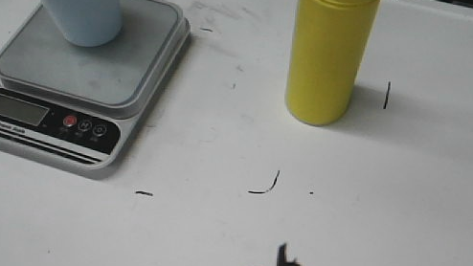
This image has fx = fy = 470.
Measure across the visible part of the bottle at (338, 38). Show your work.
Physical size ≈ 5.7 cm
Edges: (295, 30), (365, 43)
Apparent size = √((365 − 295)² + (43 − 30)²) = 71 px
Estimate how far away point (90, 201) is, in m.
0.406
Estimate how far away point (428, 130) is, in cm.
46.5
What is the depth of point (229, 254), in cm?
38.9
